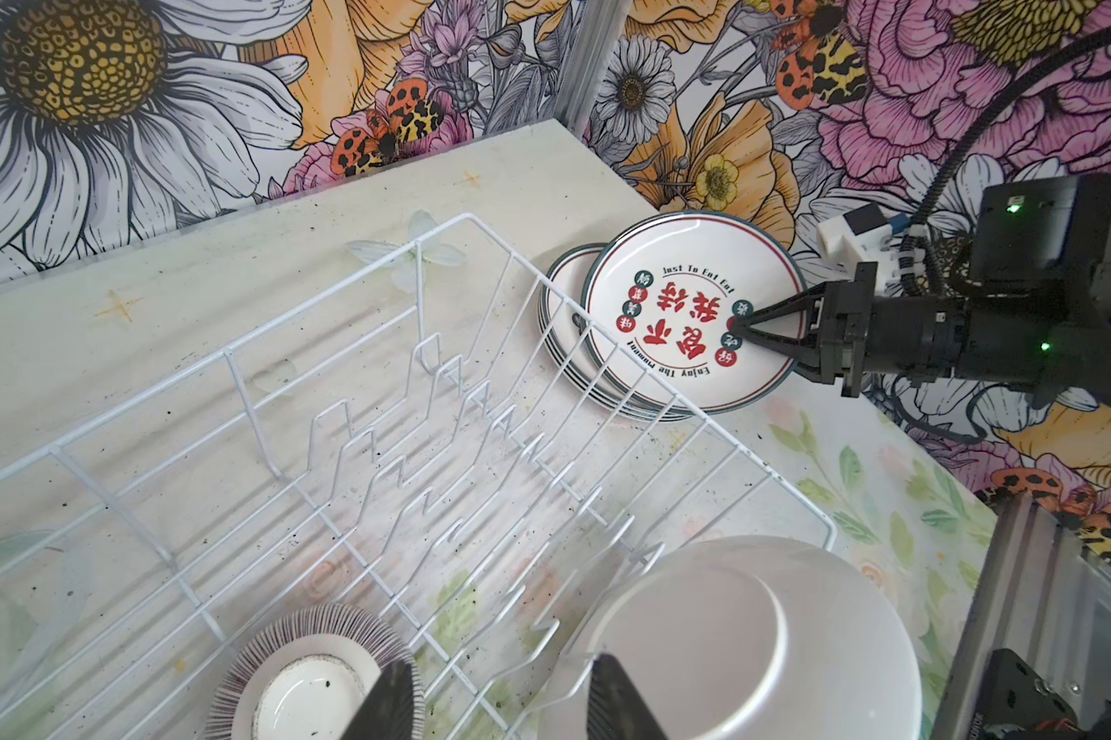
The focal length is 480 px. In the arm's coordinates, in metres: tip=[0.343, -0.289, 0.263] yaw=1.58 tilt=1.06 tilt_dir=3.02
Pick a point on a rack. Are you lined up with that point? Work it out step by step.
Rack: at (375, 460)
Going straight down, the gripper lands at: (409, 736)
Offset right in the picture ≈ -0.042 m
Offset up in the picture ≈ 0.171 m
Picture right, in the arm's axes = (cos(yaw), sin(yaw)) = (cos(1.58), sin(1.58)) = (-0.009, 1.000)
Picture up, in the arm's axes = (-sin(yaw), cos(yaw)) = (-1.000, -0.009)
Move = offset right × picture right + offset up × picture up = -0.042 × (-0.009, 1.000) + 0.171 × (-1.000, -0.009) = (-0.171, -0.044) m
Target = tip + move = (0.343, -0.289) + (-0.171, -0.044) = (0.172, -0.333) m
Distance to move = √((-0.171)² + (-0.044)²) = 0.177 m
Lined up (within 0.02 m)? 0.177 ≥ 0.02, so no
